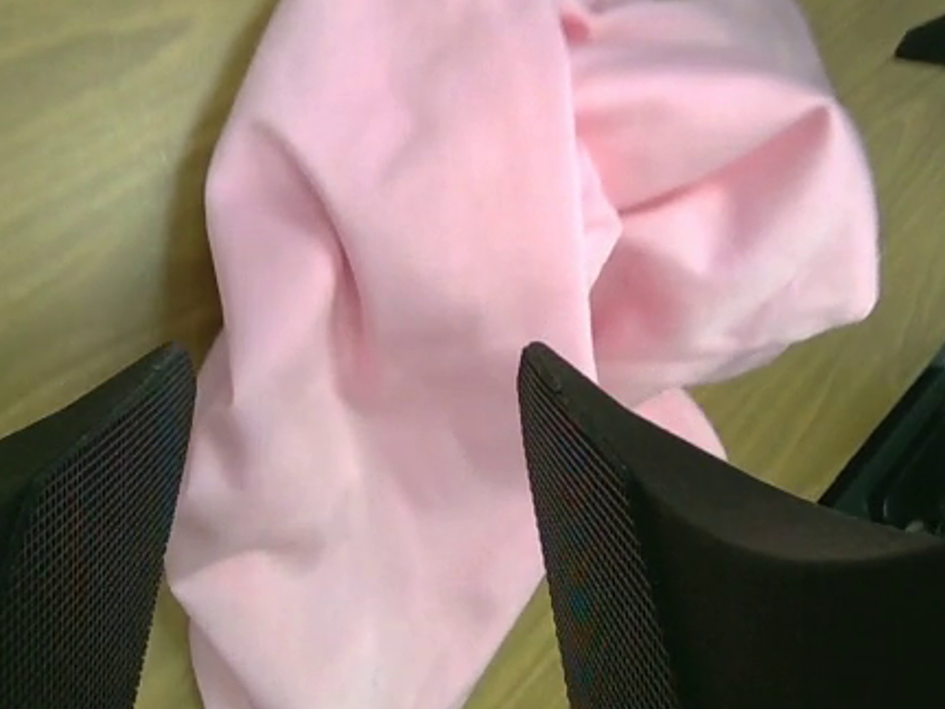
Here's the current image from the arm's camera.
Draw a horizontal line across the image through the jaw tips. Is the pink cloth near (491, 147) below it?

no

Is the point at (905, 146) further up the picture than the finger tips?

yes

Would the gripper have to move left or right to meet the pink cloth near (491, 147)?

right

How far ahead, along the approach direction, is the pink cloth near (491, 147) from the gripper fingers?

around 9.4 centimeters

